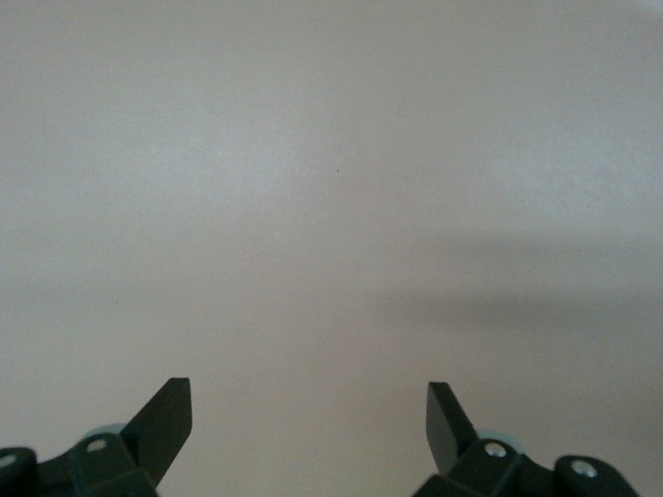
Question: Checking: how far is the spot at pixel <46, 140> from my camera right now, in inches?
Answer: The camera is 22.4 inches from the spot at pixel <46, 140>.

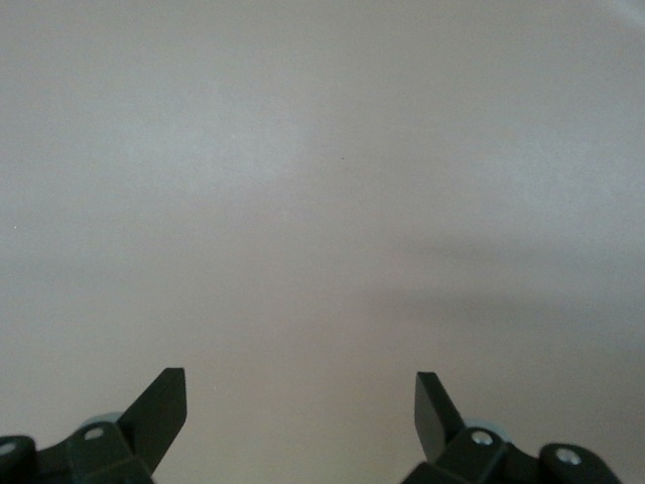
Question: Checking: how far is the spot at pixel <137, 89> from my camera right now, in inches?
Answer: The camera is 23.0 inches from the spot at pixel <137, 89>.

